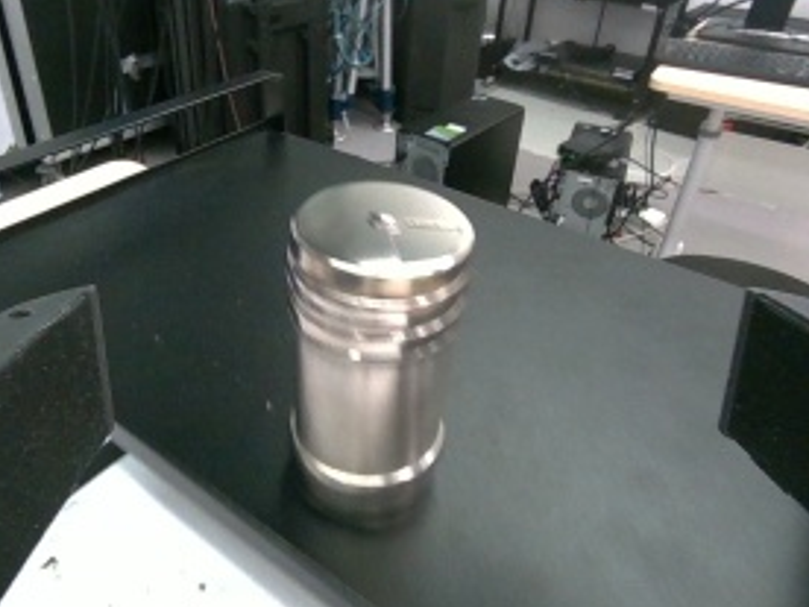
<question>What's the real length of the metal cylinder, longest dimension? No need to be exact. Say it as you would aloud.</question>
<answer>Eighty-nine millimetres</answer>
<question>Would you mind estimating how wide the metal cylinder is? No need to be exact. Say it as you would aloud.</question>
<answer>Thirty-four millimetres</answer>
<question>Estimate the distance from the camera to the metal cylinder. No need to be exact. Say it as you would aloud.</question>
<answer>One hundred thirty-six millimetres</answer>
